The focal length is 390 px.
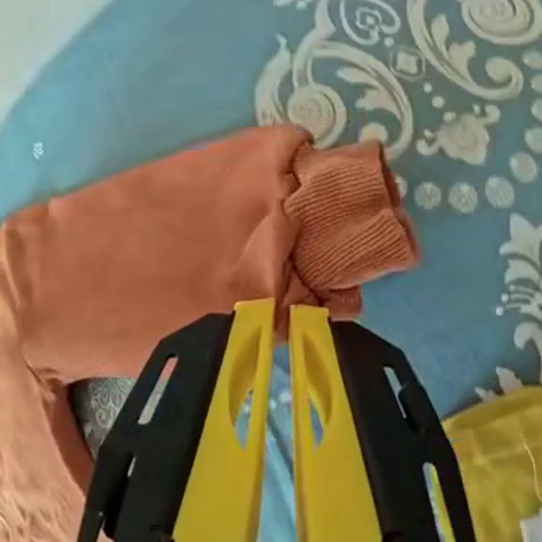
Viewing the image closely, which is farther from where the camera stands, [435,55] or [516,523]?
[435,55]

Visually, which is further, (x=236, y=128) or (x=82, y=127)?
(x=82, y=127)

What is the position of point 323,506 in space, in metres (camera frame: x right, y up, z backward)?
(0.010, -0.042, -0.062)

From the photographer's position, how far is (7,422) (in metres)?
0.468

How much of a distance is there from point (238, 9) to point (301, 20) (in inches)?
3.08

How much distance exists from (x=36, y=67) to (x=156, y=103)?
0.332m

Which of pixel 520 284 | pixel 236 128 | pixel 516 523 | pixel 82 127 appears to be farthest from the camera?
pixel 82 127

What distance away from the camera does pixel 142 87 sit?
39.8 centimetres

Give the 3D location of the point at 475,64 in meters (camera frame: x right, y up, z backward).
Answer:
(0.150, 0.158, -0.250)

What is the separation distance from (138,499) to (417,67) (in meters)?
0.319

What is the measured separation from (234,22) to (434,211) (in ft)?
0.889

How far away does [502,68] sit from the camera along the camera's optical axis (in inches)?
9.45

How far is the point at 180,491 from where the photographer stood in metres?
0.064

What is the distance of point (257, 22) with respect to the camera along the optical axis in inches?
13.38

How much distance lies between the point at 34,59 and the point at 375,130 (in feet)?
1.825

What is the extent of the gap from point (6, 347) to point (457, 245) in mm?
560

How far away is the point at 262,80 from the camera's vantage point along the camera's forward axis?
1.080 ft

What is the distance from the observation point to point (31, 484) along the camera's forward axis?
1.446 ft

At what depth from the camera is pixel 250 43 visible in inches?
13.41

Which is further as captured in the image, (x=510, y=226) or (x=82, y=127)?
(x=82, y=127)

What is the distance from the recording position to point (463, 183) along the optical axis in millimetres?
248

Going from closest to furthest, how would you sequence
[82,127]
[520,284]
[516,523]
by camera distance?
1. [516,523]
2. [520,284]
3. [82,127]

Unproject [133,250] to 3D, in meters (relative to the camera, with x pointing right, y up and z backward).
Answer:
(-0.133, 0.022, -0.366)
